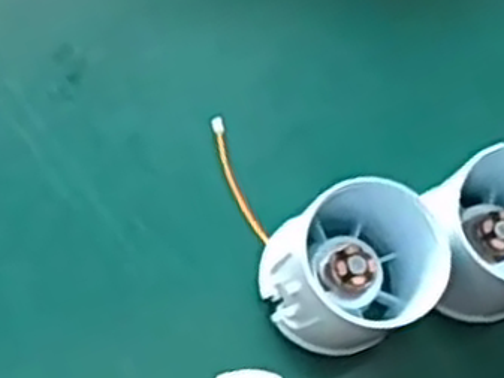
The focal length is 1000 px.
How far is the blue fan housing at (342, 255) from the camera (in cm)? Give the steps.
Edges: (270, 318), (436, 224)
True size ≈ 6.9 cm
Size in the image = √((436 - 270)² + (318 - 224)²) = 191 px
Distance from the camera = focal length · true size / size in the image = 1000 · 6.9 / 191 = 36.1 cm
